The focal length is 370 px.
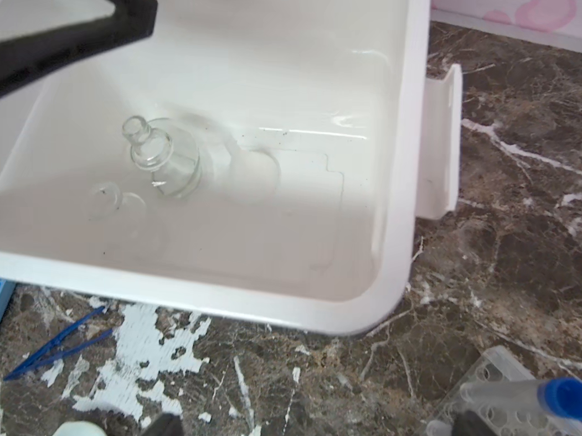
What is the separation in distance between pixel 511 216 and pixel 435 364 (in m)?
0.148

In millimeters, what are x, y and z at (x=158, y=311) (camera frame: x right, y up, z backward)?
(-127, -85, -369)

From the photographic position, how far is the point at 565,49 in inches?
15.44

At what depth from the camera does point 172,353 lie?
35.1 centimetres

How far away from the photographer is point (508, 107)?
378 mm

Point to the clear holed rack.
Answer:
(518,435)

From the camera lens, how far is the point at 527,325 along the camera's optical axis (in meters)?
0.302

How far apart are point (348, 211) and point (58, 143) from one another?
27.1cm

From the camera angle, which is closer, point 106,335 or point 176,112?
point 106,335

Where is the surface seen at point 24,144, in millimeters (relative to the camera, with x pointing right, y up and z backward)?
(-217, 56, -318)

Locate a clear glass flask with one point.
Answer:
[167, 157]

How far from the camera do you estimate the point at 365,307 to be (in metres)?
0.165

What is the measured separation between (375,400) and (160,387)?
0.627ft

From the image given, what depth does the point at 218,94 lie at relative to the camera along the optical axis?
392 mm

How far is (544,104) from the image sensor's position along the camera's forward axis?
1.219ft

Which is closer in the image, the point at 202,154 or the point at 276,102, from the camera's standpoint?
the point at 276,102

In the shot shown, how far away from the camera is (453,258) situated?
1.095ft

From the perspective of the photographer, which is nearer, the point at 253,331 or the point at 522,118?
the point at 253,331

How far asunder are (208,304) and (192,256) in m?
0.209
